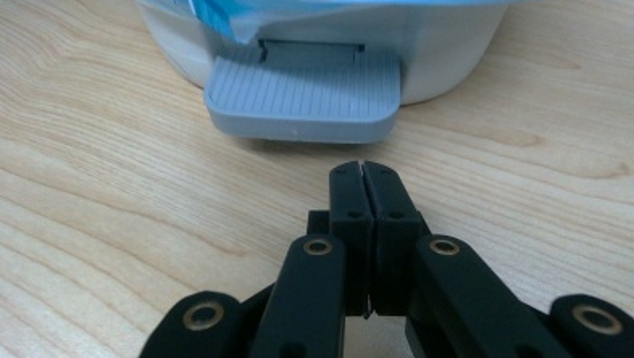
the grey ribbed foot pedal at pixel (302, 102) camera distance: 12 cm
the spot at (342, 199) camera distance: 8 cm
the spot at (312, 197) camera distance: 13 cm
